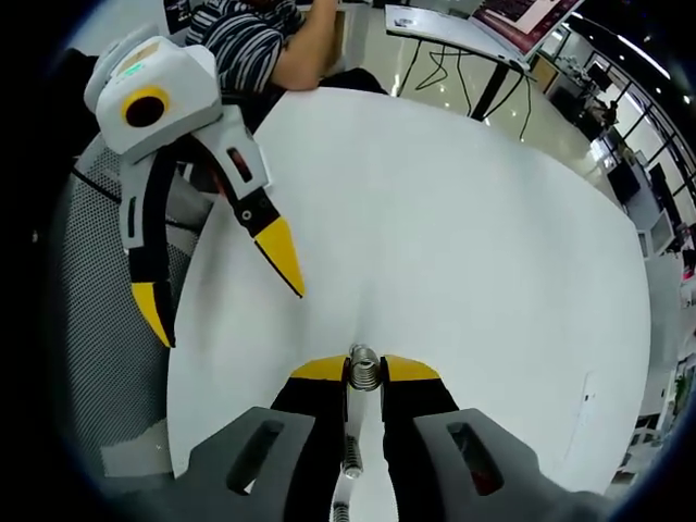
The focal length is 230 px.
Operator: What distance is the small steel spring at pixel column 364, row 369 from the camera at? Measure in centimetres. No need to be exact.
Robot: 10 centimetres
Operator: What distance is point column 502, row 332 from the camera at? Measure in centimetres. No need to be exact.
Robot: 21 centimetres
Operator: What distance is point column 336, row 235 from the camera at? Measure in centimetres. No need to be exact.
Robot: 23 centimetres
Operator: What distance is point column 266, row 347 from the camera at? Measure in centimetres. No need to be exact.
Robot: 19 centimetres
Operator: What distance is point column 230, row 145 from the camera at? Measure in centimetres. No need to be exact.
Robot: 12 centimetres
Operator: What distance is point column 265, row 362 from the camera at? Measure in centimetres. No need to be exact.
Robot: 18 centimetres
